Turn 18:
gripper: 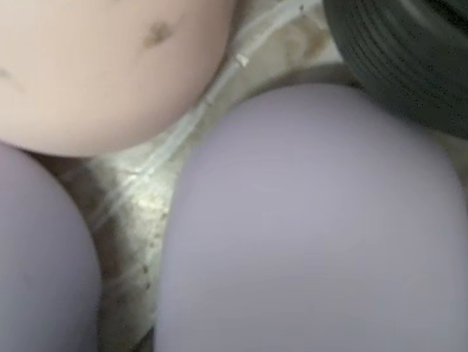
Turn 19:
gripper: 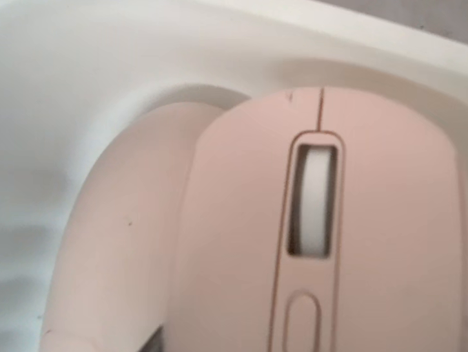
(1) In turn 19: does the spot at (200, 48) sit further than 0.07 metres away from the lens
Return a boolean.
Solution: true
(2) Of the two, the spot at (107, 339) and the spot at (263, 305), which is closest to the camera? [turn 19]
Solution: spot at (263, 305)
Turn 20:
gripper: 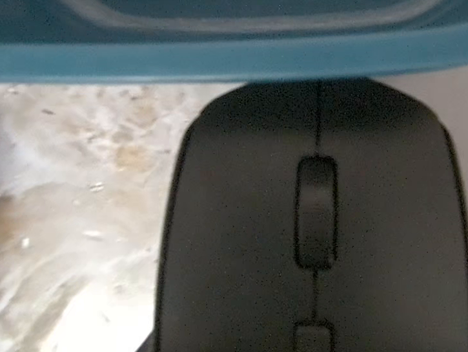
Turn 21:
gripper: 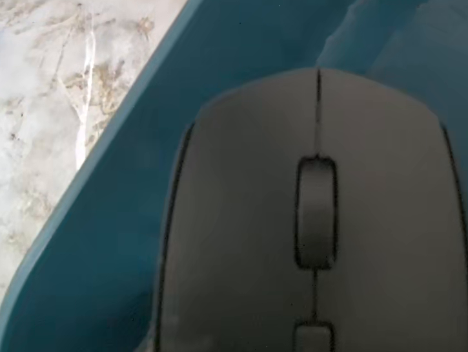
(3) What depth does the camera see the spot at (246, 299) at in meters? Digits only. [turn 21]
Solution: 0.073
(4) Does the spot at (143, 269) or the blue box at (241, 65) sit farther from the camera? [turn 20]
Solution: spot at (143, 269)
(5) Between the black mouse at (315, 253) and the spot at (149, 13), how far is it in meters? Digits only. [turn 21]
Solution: 0.203
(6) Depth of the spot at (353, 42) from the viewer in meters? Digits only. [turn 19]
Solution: 0.083
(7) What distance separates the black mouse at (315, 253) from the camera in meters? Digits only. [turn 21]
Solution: 0.070
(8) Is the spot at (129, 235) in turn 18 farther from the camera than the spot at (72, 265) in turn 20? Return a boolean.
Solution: false
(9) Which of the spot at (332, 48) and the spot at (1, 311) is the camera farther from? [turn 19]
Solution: spot at (1, 311)
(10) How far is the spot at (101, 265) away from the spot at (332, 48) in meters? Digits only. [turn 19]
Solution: 0.075
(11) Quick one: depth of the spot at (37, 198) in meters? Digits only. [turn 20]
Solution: 0.152
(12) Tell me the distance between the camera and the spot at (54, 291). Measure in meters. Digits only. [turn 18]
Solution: 0.093
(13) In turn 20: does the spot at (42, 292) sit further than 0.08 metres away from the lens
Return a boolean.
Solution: true
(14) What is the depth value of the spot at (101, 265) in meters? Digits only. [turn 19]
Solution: 0.119
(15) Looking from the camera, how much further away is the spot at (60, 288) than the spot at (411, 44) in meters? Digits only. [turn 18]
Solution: 0.037
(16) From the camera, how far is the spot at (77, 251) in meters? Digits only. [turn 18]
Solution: 0.097
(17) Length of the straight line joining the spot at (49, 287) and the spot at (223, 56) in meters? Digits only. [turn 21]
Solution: 0.087
